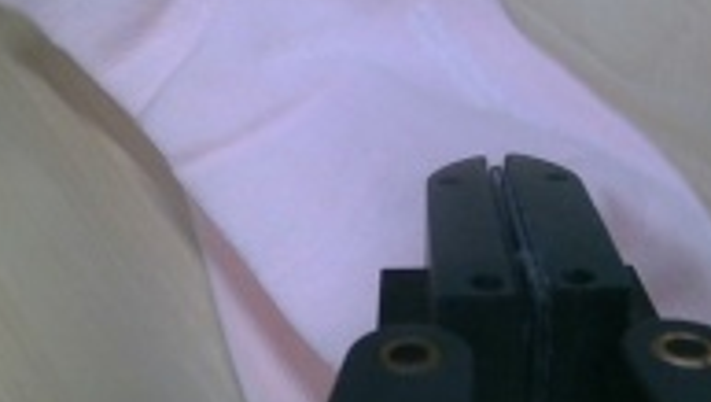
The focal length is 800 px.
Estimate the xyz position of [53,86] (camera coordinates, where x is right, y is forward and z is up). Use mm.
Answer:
(-67, 184, 26)

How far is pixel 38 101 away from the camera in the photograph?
182 millimetres

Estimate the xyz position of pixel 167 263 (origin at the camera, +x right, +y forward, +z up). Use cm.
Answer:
(-3.5, 15.5, -1.2)

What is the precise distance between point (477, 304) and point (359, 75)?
96 millimetres

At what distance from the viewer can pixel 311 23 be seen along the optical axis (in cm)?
17.5

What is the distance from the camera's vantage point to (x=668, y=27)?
0.172m

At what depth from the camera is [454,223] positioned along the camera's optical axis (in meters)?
0.089

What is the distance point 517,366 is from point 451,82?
95mm

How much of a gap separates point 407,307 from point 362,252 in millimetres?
49

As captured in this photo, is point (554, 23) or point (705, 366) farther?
point (554, 23)

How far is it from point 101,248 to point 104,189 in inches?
0.55

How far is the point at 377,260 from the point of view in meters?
0.130

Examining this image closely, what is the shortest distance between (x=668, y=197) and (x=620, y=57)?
45 millimetres

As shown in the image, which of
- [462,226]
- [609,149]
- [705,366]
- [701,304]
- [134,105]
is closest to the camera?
[705,366]

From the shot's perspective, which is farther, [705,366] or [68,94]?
[68,94]

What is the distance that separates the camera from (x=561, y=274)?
77 mm

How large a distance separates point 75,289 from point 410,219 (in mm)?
66

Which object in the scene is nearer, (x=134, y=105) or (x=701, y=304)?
(x=701, y=304)

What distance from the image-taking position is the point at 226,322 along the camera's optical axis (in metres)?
0.139

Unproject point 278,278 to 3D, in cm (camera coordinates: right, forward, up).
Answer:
(-1.2, 13.3, -1.3)

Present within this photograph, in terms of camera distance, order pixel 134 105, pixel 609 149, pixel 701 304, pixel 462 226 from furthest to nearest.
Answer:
pixel 134 105, pixel 609 149, pixel 701 304, pixel 462 226

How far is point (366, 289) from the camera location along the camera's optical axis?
4.94 inches

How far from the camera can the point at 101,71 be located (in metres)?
0.177
